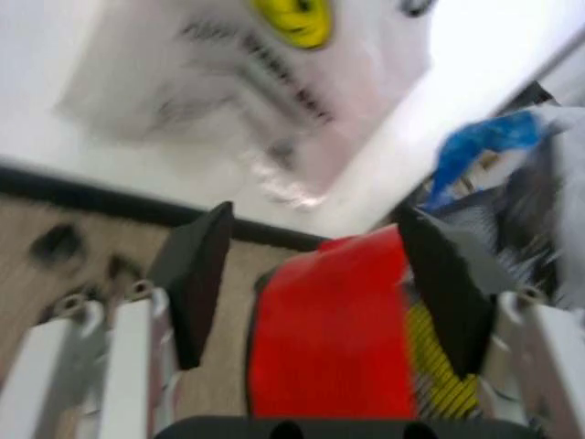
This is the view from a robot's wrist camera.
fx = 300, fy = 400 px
**Estimate the camera's range to the point near (483, 146). Measure in cm. Format: JSON**
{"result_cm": 23.5}

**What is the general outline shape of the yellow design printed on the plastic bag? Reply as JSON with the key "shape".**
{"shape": "round"}

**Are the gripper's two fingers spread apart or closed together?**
The gripper's two fingers are spread apart.

**what depth is point (300, 70) at
Measure in cm. Format: JSON**
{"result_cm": 34.7}

**Quick one: depth of point (58, 190) in cm? Format: JSON**
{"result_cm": 40.5}

**Next: point (308, 90) or point (177, 89), which is closer to the camera? Format: JSON**
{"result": "point (177, 89)"}

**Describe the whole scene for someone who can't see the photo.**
A two-fingered gripper with dark pads is pointed down at a cluttered area with a tan floor, and the picture is rather blurry. A bright red item lies between the fingers, with a crinkled blue item and other dark and yellow things to the right. Above them is a white surface with a pale plastic bag that has dark printing and a yellow smiley-like design.

